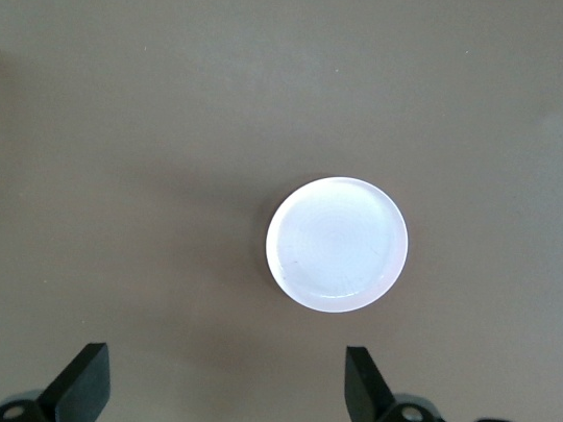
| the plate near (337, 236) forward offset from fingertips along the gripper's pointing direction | 0.376 metres |
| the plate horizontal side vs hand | right |
